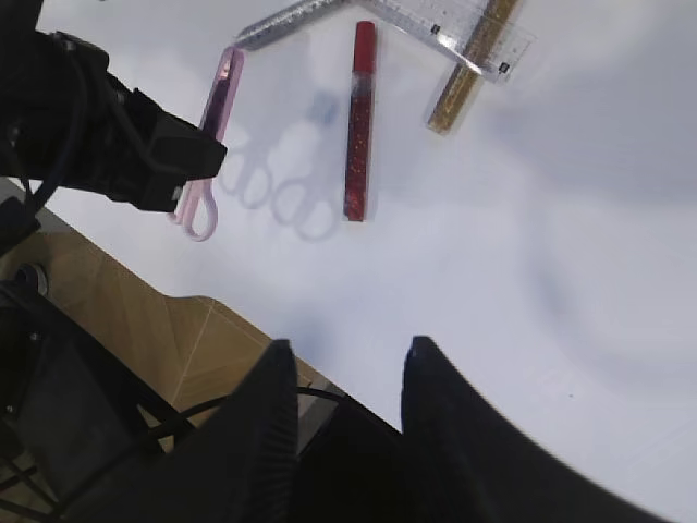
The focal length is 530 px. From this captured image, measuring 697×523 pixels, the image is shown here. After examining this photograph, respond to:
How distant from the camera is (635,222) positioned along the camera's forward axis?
0.957 ft

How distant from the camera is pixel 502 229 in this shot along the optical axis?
12.74 inches

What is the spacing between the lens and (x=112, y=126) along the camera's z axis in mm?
240

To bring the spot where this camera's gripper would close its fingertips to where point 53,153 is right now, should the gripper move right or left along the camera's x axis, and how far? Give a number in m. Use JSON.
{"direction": "left", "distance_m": 0.126}

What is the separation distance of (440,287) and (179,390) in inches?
50.86

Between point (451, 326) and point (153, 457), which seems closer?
point (451, 326)

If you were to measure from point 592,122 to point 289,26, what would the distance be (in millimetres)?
217

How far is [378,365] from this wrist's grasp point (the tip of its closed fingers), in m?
0.248

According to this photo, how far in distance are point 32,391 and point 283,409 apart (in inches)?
18.28

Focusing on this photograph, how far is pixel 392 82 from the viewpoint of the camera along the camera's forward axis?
0.357 metres

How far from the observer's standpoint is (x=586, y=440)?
0.302 m

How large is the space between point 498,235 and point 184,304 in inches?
49.48

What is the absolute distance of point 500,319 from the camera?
324 millimetres

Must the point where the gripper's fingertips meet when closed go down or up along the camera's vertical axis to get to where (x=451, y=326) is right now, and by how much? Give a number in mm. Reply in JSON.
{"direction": "down", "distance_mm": 29}

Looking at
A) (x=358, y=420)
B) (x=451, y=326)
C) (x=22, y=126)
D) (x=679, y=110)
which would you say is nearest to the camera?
(x=22, y=126)

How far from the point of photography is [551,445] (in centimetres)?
31.1

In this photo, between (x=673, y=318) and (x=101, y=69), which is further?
(x=673, y=318)

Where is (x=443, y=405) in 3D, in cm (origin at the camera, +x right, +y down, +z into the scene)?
(1.5, 2.7, 8.7)

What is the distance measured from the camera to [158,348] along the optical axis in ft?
4.912

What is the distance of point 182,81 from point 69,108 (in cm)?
23.2

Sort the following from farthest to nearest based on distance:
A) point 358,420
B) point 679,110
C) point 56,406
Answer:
point 358,420
point 56,406
point 679,110

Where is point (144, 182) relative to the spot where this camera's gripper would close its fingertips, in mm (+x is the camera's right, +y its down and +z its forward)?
(-95, -53, 130)

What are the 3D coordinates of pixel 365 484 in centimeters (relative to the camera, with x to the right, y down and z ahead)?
(1.7, 28.0, 61.9)

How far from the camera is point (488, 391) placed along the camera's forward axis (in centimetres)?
32.7

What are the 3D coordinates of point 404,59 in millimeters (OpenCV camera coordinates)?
(35, -119, 353)

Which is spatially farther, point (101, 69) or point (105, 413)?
point (105, 413)

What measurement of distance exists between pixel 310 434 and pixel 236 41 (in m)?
0.532
